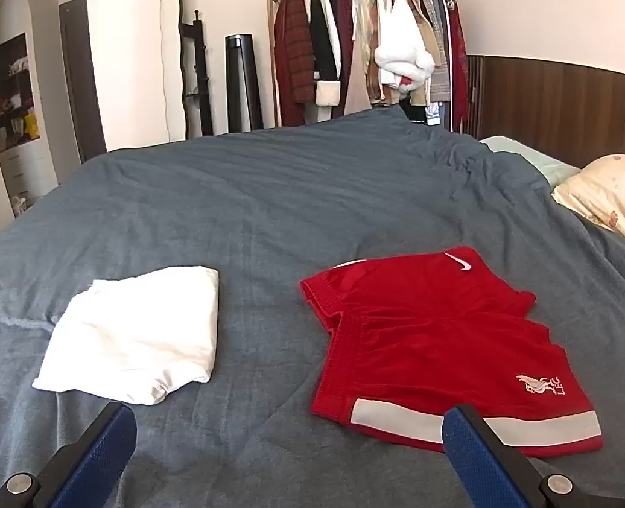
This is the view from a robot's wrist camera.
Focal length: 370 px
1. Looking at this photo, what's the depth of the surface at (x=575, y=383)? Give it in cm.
That's 30.4 cm.
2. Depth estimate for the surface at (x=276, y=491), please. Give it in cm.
Roughly 22.9 cm.
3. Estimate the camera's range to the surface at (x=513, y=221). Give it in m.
About 0.686 m from the camera.
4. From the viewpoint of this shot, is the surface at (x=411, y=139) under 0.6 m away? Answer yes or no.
No
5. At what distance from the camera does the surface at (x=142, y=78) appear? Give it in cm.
Looks like 178.1 cm.
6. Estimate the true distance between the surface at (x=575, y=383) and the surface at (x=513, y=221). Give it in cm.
Best guess: 45.2 cm.
